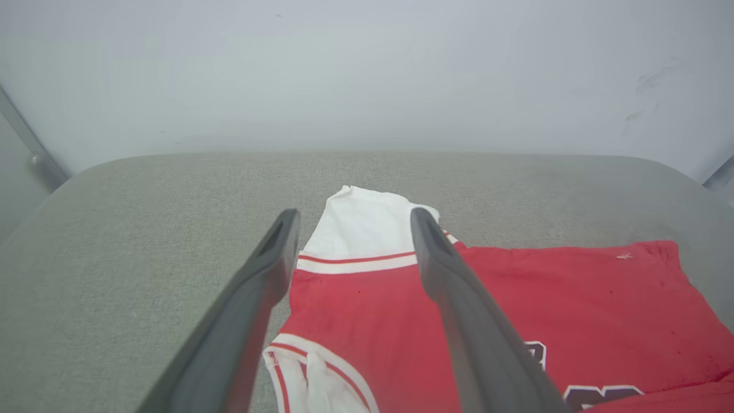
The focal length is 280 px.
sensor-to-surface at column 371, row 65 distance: 55.3 cm
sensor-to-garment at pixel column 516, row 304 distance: 26.8 cm
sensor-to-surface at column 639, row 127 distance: 70.4 cm
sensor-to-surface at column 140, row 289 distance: 25.3 cm
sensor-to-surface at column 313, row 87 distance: 57.3 cm
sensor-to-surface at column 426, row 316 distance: 25.1 cm
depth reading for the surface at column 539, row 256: 31.2 cm
